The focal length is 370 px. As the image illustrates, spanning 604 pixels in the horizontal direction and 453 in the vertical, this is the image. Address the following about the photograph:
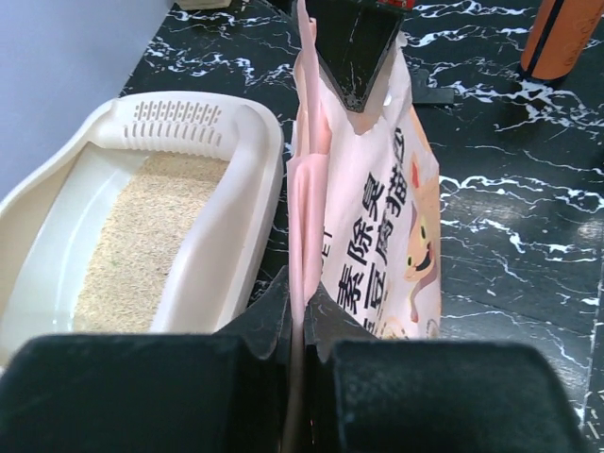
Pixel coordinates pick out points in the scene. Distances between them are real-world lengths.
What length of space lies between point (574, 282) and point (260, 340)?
39.0 cm

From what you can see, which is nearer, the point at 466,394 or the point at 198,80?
the point at 466,394

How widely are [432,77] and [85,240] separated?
19.95 inches

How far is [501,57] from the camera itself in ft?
1.526

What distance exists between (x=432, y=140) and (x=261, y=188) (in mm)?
222

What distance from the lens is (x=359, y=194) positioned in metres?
0.191

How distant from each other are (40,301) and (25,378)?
508 mm

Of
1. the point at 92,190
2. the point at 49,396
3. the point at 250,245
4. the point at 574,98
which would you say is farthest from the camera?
the point at 92,190

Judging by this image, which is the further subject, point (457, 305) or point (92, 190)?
point (92, 190)

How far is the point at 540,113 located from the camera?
1.396 ft

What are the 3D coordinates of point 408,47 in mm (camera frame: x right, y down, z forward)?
(145, -253, 507)

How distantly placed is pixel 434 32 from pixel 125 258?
515 mm

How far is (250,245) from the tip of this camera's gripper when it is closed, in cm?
21.3

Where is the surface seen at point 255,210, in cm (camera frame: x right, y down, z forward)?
(-4.8, -1.9, 36.8)

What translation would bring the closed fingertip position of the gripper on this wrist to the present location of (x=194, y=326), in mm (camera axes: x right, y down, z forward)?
(-91, 63, 164)

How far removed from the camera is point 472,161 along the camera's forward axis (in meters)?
0.424

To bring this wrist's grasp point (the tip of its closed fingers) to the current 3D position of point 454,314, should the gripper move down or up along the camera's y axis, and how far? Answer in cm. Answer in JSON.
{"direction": "down", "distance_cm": 6.6}

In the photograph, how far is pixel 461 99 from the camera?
457 millimetres

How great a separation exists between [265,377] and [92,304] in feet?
1.648

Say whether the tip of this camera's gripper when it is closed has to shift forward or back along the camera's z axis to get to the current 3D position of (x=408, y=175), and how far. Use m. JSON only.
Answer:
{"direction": "forward", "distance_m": 0.098}

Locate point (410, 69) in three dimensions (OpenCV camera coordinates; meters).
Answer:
(0.144, -0.216, 0.493)

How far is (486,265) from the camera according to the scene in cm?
37.9

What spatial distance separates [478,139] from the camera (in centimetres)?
43.2

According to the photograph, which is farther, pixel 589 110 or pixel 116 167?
pixel 116 167

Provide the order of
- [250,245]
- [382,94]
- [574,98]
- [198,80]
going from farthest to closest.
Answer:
[198,80] → [574,98] → [250,245] → [382,94]

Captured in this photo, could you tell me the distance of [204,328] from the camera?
0.325m

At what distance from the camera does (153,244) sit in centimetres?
46.1
